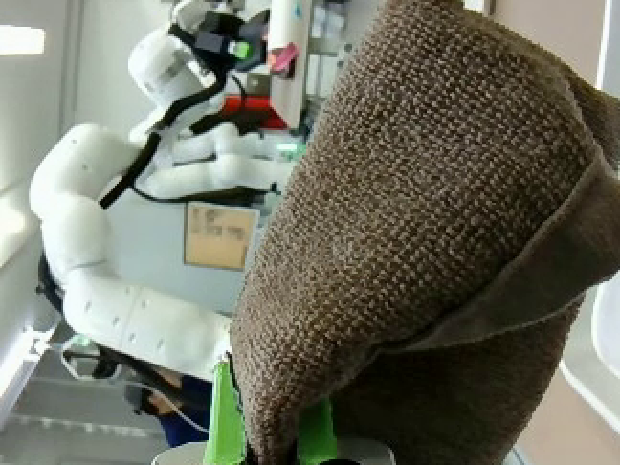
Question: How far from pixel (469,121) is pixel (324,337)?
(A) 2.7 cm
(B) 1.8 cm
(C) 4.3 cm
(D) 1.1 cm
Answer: (C) 4.3 cm

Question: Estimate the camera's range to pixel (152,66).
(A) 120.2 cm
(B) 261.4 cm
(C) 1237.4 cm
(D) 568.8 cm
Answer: (A) 120.2 cm

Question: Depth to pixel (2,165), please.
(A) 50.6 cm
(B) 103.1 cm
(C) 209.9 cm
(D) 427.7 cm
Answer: (D) 427.7 cm

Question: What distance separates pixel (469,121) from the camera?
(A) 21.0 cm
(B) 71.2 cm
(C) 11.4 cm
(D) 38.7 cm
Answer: (C) 11.4 cm

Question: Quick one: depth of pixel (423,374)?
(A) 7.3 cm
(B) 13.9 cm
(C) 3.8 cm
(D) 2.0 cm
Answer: (B) 13.9 cm

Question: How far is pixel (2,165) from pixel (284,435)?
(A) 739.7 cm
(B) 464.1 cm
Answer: (B) 464.1 cm

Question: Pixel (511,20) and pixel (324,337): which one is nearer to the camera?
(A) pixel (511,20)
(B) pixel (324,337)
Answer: (B) pixel (324,337)

